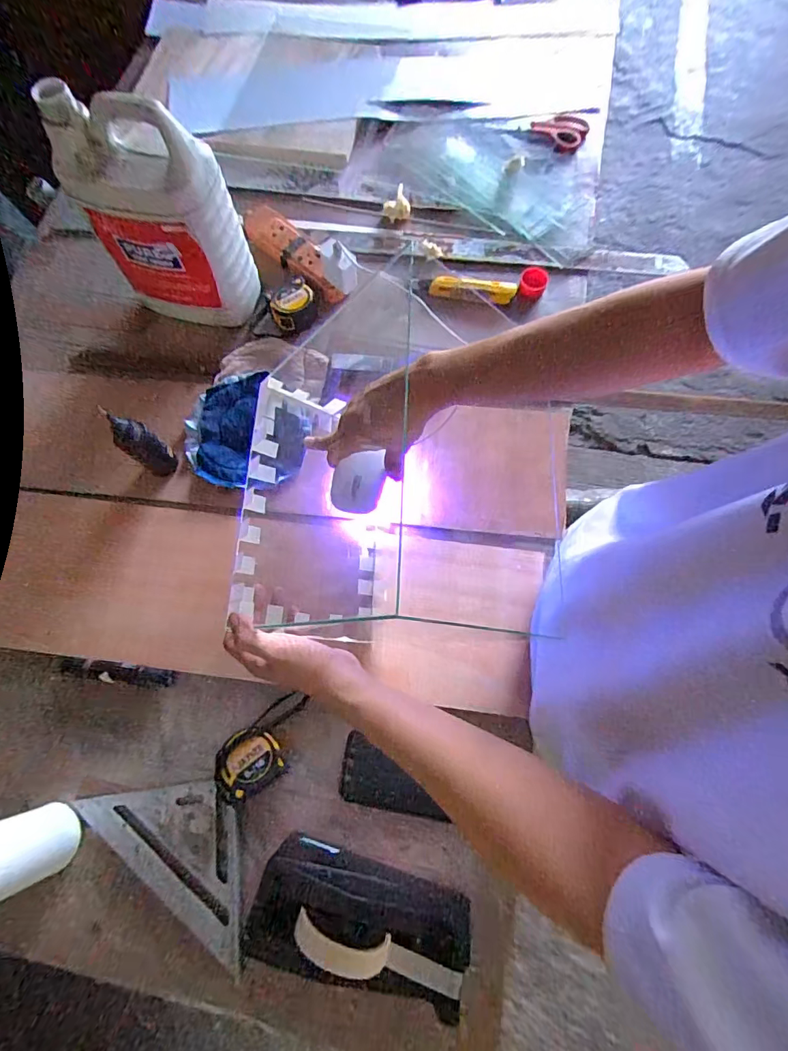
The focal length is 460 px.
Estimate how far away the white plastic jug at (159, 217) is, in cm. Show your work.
Edge pixels: (51, 77), (229, 326)
Actual span ~ 39.0 cm
Span in pixels = sqrt((229 - 51)**2 + (326 - 77)**2) = 306 px
Depth = focal length * actual span / span in pixels = 460 * 39.0 / 306 = 58.6 cm
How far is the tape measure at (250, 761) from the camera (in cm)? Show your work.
Edge pixels: (216, 785), (278, 742)
Actual span ~ 8.3 cm
Span in pixels = sqrt((278 - 216)**2 + (785 - 742)**2) = 75 px
Depth = focal length * actual span / span in pixels = 460 * 8.3 / 75 = 50.9 cm
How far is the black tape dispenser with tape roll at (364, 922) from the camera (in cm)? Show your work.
Edge pixels: (257, 889), (470, 960)
Actual span ~ 20.9 cm
Span in pixels = sqrt((470 - 257)**2 + (960 - 889)**2) = 225 px
Depth = focal length * actual span / span in pixels = 460 * 20.9 / 225 = 42.7 cm
